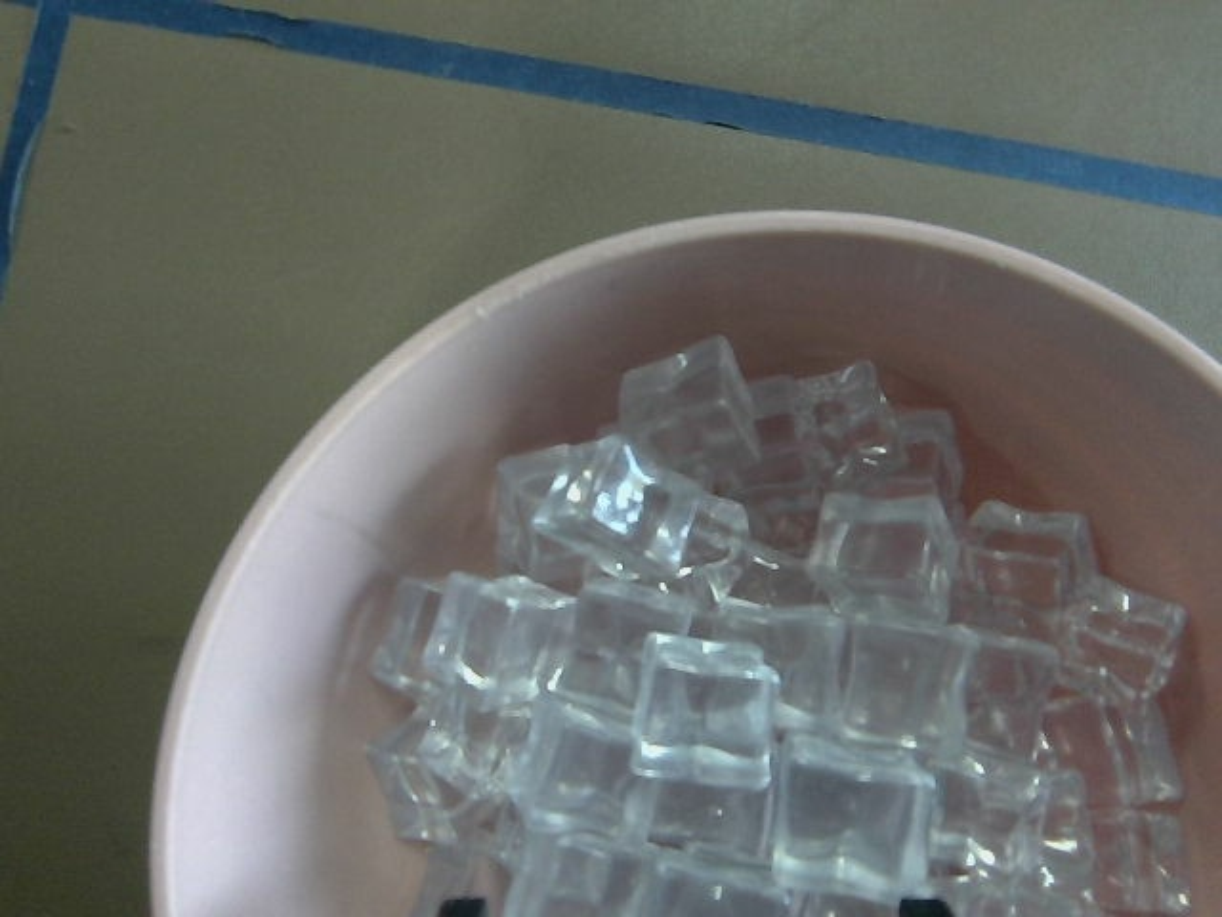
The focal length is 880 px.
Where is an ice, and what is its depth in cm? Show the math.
Pixel: (701, 721)
Opposite edges: (697, 781), (713, 642)
Span in the image = sqrt((713 - 697)^2 + (781 - 642)^2) = 140 px
Physical span: about 2.5 cm
Depth = focal length * physical span / span in the image = 880 * 2.5 / 140 = 15.7 cm
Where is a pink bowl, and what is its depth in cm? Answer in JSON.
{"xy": [1089, 409], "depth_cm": 16.0}
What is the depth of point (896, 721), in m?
0.17
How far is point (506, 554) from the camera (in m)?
0.20
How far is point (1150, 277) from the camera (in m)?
0.23
